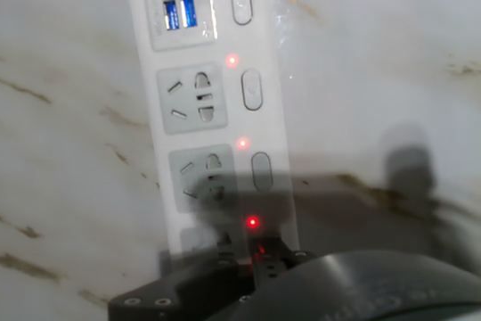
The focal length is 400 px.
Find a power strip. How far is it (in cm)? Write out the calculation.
Pixel: (207, 38)
Edges: (151, 131), (283, 117)
Apparent size = √((283 − 151)² + (131 − 117)²) = 133 px
Actual size ≈ 6.8 cm
Depth = focal length × actual size / apparent size = 400 × 6.8 / 133 = 20.5 cm
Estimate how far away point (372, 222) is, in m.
0.238
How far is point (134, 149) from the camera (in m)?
0.243
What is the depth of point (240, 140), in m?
0.204
